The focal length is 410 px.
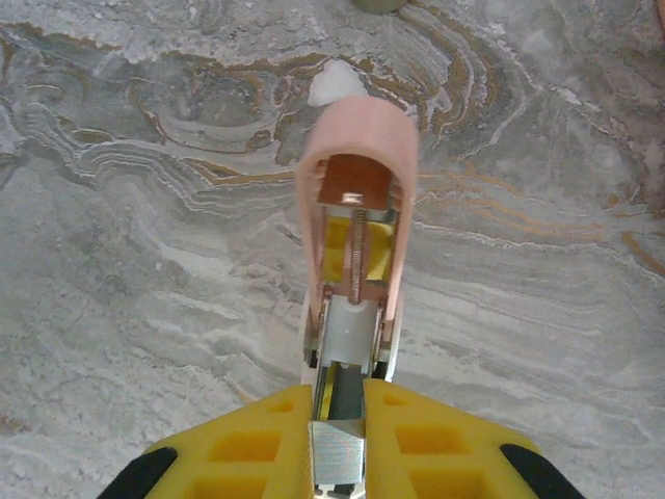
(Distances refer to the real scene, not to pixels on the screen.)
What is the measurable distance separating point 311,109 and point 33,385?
5.49 inches

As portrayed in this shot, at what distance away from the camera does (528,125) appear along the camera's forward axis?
13.3cm

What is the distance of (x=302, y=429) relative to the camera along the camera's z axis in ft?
0.232

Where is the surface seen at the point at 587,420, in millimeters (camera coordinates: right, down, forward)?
(77, 51, 121)

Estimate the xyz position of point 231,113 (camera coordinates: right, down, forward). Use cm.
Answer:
(-3.7, -4.9, 14.6)

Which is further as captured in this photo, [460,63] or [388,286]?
[460,63]

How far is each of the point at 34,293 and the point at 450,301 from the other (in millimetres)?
148

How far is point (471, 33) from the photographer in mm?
139

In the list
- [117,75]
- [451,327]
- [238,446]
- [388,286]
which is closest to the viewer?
[238,446]

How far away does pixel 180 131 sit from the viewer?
148 mm

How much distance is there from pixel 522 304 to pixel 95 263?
0.147 m

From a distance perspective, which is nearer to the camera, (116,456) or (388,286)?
(388,286)

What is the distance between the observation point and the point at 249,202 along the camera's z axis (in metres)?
0.142

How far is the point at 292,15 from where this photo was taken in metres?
0.148

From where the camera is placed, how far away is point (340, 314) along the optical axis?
0.105m

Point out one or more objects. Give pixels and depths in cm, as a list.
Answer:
- stapler [355, 208]: 7.2 cm
- small grey ribbed metal block [338, 458]: 9.4 cm

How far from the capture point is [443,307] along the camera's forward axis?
0.130 m

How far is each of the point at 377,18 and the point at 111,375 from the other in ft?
0.516
